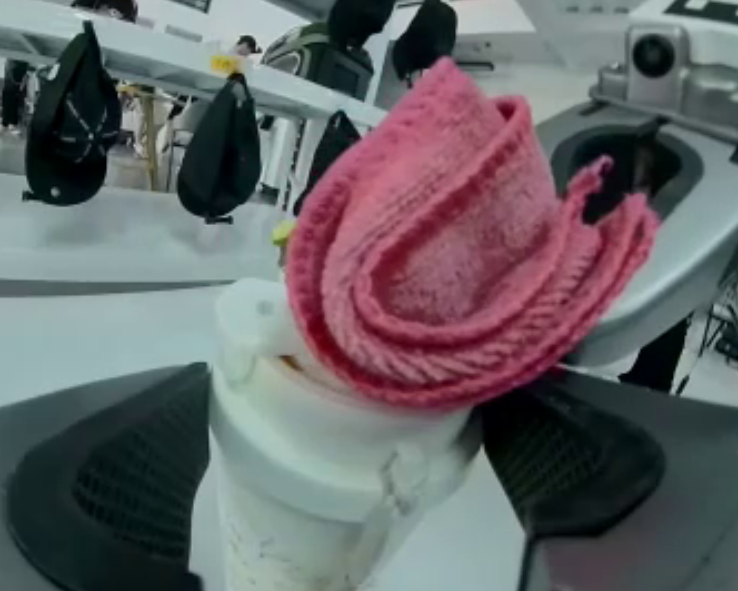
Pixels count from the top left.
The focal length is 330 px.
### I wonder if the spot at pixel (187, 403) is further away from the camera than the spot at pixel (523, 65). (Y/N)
N

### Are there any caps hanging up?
Yes, several dark caps are hanging in the background.

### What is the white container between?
The two dark gripper fingers

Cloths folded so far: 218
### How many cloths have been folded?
218 cloths

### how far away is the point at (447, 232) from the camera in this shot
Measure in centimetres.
about 5.2cm

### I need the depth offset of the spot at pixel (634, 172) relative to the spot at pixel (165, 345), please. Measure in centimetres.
about -23.0cm

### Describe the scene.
A gripper with dark, textured fingers is around a white container, with a folded pink cloth at its top. Behind it are dark caps hanging from a white rack in a bright room. Part of a pale robot or machine with a camera-like device shows at the upper right.

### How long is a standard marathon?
A standard marathon is about 42.2 kilometres long.

